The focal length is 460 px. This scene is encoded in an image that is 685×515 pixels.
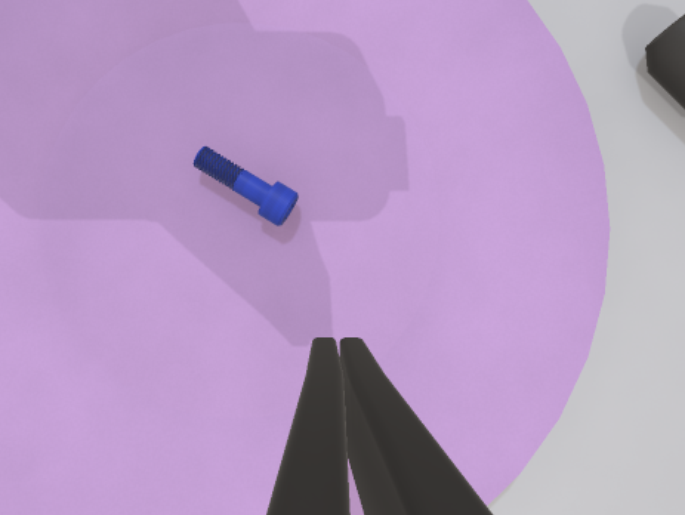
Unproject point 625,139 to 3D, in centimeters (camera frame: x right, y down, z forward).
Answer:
(9.7, -4.1, 17.0)

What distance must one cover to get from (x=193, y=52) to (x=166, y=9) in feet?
0.054

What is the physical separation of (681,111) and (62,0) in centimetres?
21.5

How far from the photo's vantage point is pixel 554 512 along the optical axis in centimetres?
15.5

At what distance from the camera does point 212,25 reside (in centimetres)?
15.4

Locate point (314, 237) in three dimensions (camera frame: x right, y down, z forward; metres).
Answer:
(-0.010, -0.007, 0.151)

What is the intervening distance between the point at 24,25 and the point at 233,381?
0.134 m

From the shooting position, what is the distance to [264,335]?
14.7cm

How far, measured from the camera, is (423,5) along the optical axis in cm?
15.5

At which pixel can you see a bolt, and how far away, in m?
[249,185], 0.140 m

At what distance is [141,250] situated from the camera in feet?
0.475

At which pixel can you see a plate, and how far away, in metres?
(162, 289), 0.144 metres

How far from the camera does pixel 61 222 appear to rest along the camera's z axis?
14.3 centimetres

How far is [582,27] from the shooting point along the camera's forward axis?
0.172 meters

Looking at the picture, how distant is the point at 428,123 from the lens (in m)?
0.158

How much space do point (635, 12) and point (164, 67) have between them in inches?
6.61
